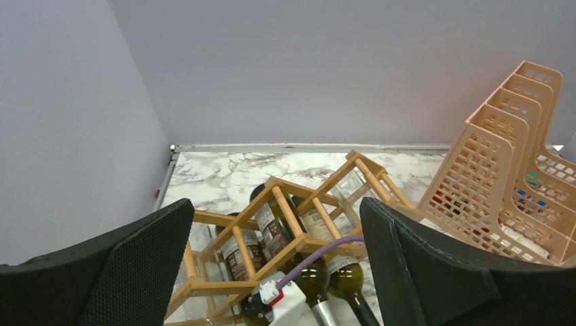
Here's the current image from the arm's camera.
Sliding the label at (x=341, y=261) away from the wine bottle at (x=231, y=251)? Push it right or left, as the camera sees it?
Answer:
right
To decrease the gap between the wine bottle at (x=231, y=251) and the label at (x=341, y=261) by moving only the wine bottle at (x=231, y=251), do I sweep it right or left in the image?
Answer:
right
